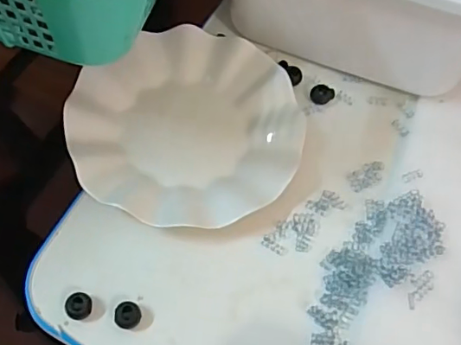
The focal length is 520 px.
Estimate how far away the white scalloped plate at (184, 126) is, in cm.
41.9
